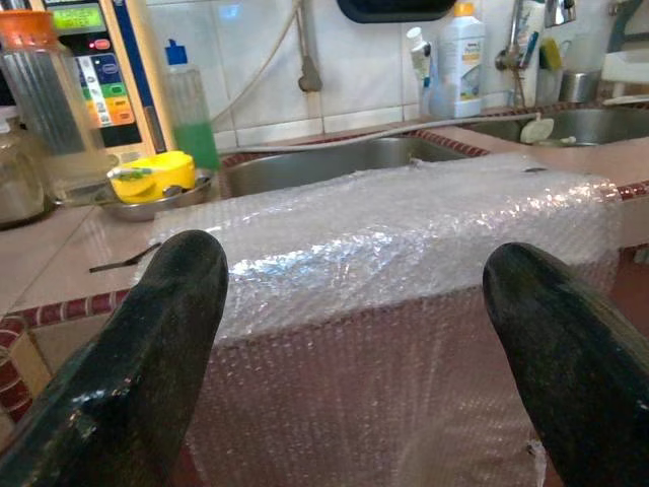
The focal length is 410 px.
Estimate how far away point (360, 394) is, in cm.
41.7
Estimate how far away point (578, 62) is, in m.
0.970
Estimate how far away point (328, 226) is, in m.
0.396
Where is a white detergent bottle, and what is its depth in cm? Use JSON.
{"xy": [462, 36], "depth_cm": 84.1}
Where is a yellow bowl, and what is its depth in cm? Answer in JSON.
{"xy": [172, 167], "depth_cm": 52.3}
